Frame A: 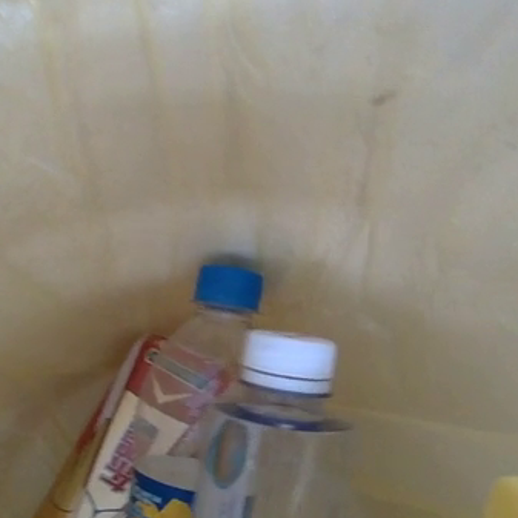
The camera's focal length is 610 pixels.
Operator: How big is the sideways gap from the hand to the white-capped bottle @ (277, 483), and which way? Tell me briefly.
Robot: About 1.3 inches to the right.
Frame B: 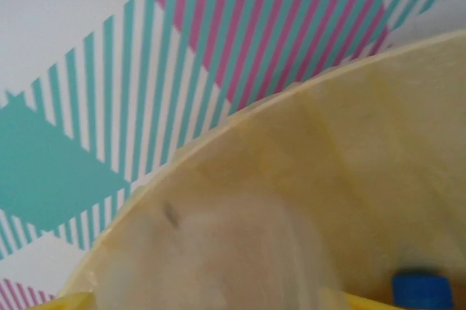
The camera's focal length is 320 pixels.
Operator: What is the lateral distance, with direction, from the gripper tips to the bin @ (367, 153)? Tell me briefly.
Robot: Looks like 2.6 inches to the right.
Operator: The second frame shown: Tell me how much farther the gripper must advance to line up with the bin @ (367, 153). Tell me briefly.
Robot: Estimated 2.1 inches.
